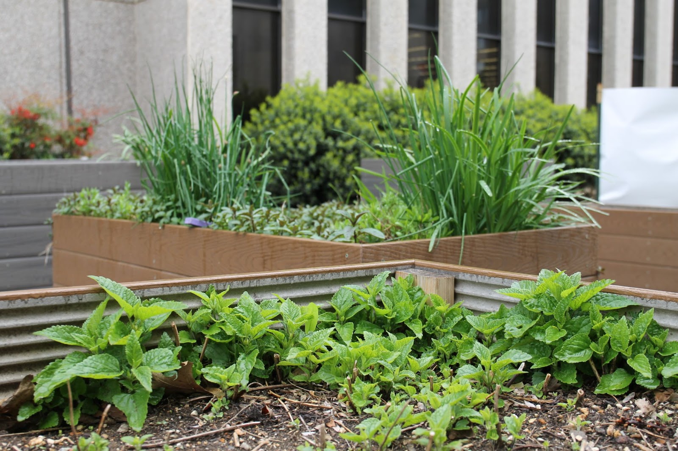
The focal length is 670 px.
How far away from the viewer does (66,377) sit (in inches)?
58.7

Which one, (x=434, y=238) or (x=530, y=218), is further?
(x=530, y=218)

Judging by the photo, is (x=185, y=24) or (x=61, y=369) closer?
(x=61, y=369)

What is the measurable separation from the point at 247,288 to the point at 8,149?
5874 millimetres

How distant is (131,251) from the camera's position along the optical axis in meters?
3.81

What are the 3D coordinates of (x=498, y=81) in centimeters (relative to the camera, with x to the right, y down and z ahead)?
(301, -274, 1270)

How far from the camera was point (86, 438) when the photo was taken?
154cm

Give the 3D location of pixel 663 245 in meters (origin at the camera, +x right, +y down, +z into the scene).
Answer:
(2.03, 0.13, 4.21)

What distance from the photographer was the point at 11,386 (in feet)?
5.25

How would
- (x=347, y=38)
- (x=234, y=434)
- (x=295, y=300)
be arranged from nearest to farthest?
(x=234, y=434), (x=295, y=300), (x=347, y=38)

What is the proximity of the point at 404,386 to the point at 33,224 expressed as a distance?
4368 mm

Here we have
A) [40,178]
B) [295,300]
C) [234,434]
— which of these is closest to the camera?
[234,434]

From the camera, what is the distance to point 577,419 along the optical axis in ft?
5.00

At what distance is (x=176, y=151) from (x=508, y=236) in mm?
1852

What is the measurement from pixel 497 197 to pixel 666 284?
193 cm

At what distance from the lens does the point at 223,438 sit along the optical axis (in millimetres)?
1517

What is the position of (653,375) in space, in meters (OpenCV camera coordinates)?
(0.79, 0.37, 1.68)

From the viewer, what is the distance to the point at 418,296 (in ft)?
6.95

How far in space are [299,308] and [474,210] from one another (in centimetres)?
127

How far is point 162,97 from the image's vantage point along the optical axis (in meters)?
8.98

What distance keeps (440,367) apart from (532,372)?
270 mm

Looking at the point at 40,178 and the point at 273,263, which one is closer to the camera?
the point at 273,263

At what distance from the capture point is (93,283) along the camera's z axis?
377 cm
